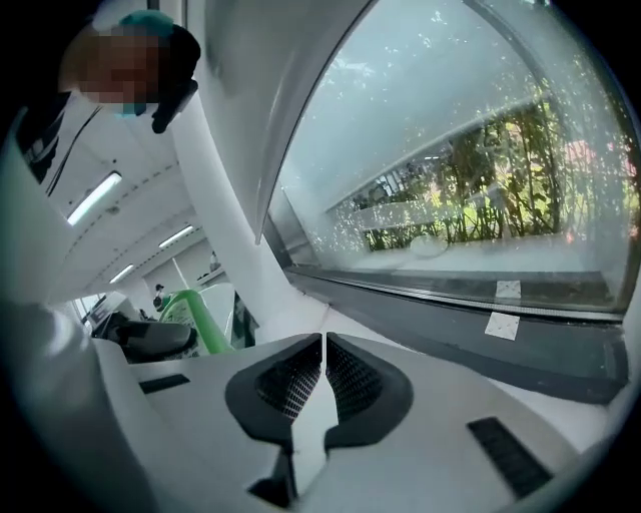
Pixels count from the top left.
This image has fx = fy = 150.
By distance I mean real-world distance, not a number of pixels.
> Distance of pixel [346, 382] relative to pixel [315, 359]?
2.6 cm.
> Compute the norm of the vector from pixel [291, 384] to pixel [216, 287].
119.0 cm.
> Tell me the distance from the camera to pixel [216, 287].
97.2 cm.
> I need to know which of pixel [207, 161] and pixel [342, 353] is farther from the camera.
Pixel [207, 161].
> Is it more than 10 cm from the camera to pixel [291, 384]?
No.
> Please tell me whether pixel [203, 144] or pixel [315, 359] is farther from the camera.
Pixel [203, 144].
